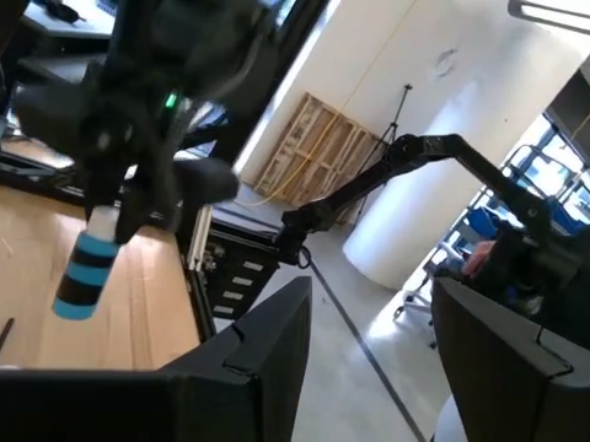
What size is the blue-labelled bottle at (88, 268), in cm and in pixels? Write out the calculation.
Actual size ≈ 10.4 cm
Endpoints: (70, 318), (111, 207)
Size in pixels = √((111 − 70)² + (318 − 207)²) = 118 px
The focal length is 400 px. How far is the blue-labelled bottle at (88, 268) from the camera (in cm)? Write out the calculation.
Distance from the camera = focal length × actual size / size in pixels = 400 × 10.4 / 118 = 35.3 cm
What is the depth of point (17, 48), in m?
0.85
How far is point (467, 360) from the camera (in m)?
0.08
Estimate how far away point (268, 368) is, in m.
0.06
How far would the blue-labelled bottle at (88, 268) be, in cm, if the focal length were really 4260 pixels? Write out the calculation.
Distance from the camera = focal length × actual size / size in pixels = 4260 × 10.4 / 118 = 375.5 cm
